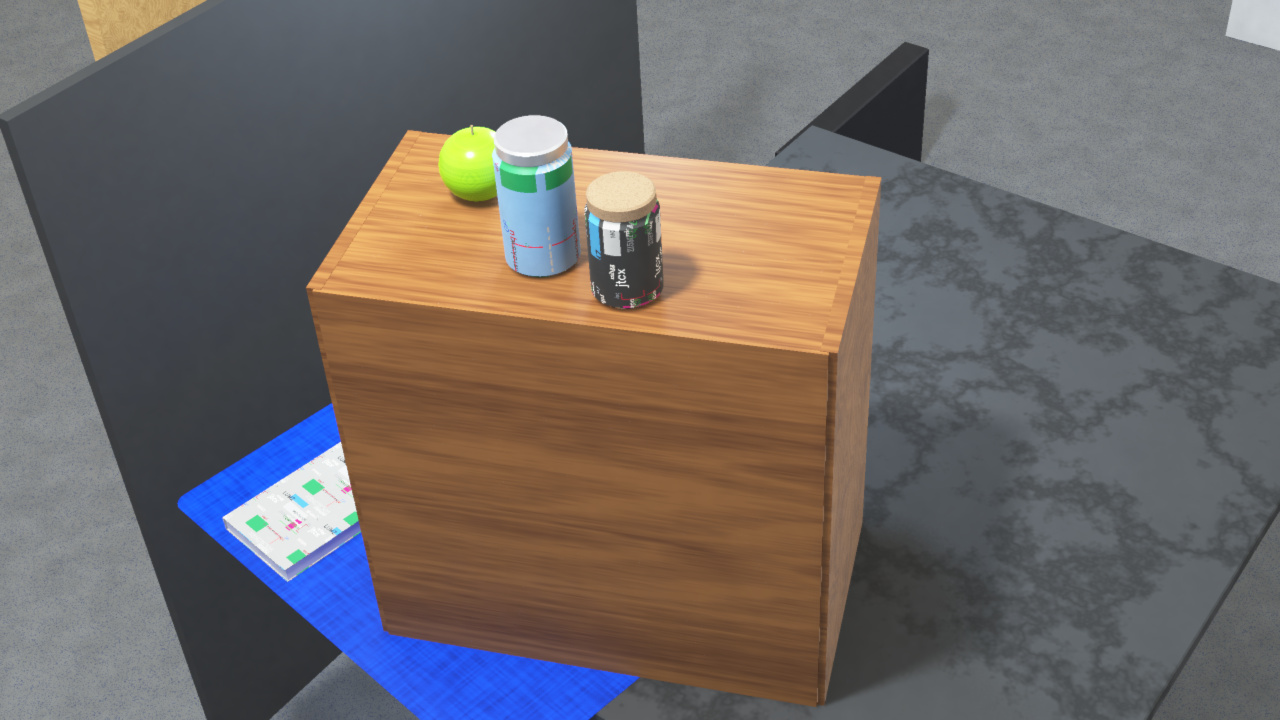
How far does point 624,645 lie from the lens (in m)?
1.808

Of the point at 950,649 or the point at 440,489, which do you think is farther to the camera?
the point at 950,649

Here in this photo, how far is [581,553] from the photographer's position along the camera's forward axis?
1.728 metres

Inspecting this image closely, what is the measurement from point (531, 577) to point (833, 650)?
1.126 ft

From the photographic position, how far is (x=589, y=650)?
1.829 m

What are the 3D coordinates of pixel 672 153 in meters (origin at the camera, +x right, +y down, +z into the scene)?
(0.076, -0.480, 3.860)

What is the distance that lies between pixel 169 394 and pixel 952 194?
46.33 inches

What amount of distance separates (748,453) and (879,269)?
0.867 meters

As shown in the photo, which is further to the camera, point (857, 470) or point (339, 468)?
point (339, 468)

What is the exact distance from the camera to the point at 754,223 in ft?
5.344

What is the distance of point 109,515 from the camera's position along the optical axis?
3.038 m

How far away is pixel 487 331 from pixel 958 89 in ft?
8.839

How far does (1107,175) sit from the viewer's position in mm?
3708

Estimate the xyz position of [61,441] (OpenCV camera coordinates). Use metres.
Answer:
(-1.114, 0.157, 3.199)

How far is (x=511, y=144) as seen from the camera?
1.499 meters

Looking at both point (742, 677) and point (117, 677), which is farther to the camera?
point (117, 677)

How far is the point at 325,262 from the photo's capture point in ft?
5.292
